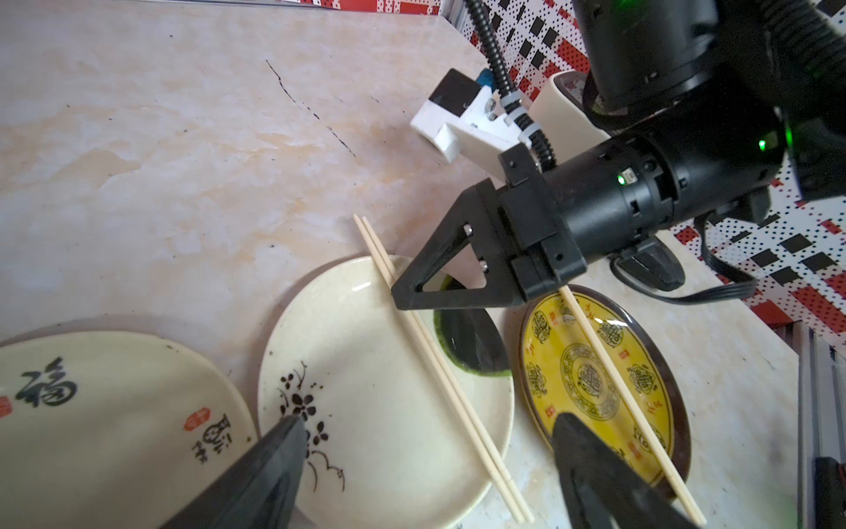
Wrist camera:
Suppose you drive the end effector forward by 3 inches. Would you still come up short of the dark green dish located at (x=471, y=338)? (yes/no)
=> Yes
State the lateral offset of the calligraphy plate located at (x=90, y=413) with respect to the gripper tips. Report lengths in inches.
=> 6 inches to the left
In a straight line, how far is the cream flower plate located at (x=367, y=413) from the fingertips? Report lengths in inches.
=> 4 inches
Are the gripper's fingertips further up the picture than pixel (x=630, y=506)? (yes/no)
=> Yes
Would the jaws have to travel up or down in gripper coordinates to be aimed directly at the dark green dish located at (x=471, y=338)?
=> Down
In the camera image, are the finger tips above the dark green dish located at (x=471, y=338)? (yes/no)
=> No
